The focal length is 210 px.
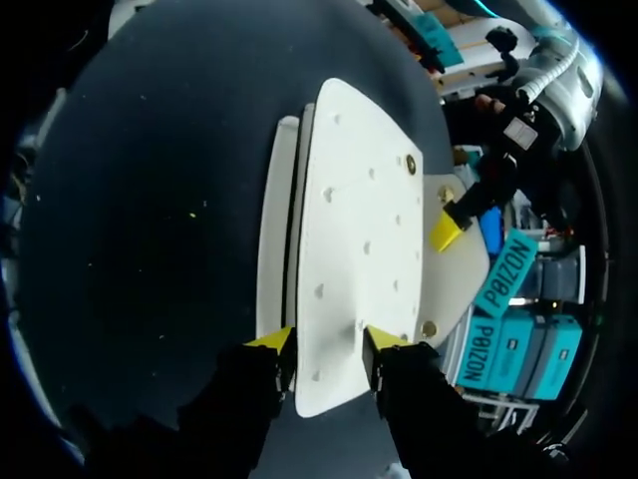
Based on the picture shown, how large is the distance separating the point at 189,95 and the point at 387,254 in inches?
7.09

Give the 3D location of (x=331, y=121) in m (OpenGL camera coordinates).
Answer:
(0.001, 0.068, -0.099)

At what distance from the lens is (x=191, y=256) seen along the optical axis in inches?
4.12

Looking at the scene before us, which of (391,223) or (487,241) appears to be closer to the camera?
(391,223)

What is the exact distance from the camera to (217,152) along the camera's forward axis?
0.11 meters

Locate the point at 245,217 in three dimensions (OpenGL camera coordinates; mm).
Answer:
(-55, 20, -129)

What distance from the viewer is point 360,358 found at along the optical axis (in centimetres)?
12.4

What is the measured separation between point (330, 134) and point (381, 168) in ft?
0.15

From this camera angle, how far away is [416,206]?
0.548 feet

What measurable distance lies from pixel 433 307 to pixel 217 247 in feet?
0.64

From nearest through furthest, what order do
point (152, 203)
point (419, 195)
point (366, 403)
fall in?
point (152, 203)
point (419, 195)
point (366, 403)

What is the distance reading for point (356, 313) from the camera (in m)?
0.12

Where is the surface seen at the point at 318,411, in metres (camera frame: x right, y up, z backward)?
(-0.007, -0.098, -0.099)

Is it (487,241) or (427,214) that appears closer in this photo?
(427,214)

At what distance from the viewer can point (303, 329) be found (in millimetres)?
94

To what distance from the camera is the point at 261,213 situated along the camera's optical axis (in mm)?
136

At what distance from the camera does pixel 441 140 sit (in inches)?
16.81

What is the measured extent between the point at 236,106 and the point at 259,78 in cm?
4.0

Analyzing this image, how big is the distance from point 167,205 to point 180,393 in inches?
4.76

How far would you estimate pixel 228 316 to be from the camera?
11.9 centimetres

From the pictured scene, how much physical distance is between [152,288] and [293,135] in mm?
146

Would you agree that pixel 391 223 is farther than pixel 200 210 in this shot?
Yes

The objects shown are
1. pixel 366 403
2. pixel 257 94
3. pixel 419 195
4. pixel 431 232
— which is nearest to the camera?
pixel 257 94
